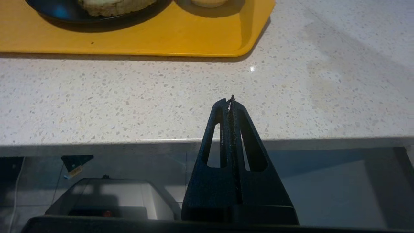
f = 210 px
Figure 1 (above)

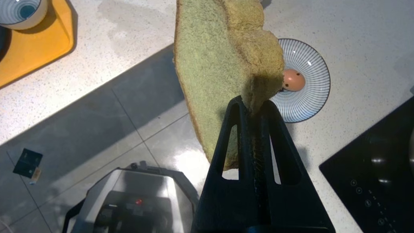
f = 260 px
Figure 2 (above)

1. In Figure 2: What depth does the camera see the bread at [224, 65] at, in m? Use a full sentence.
The camera is separated from the bread at [224, 65] by 0.132 m.
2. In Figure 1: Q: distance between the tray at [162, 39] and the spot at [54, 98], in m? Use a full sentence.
The actual distance between the tray at [162, 39] and the spot at [54, 98] is close to 0.134 m.
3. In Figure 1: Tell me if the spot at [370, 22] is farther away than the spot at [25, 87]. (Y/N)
Y
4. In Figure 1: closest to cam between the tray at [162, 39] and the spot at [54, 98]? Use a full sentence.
Between the tray at [162, 39] and the spot at [54, 98], the lens is nearest to the spot at [54, 98].
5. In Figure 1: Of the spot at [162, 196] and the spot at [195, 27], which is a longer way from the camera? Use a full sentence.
Ranking the spot at [162, 196] and the spot at [195, 27] by depth, the farther comes out as the spot at [162, 196].
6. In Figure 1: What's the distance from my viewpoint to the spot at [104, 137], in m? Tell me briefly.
The spot at [104, 137] sits 0.200 m from the camera.
